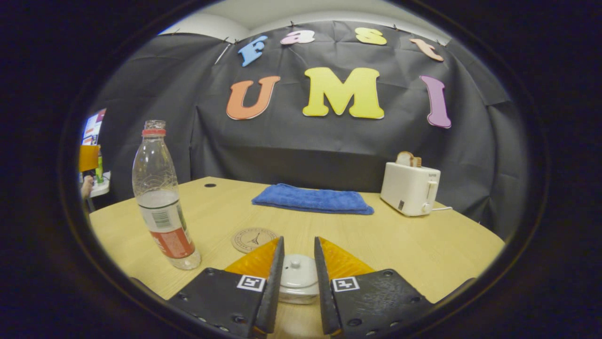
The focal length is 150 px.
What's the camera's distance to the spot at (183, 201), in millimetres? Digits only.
384

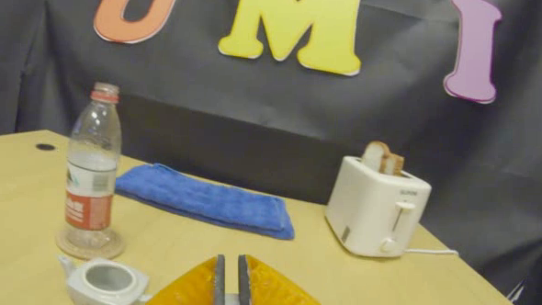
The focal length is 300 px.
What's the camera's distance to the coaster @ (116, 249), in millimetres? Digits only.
331

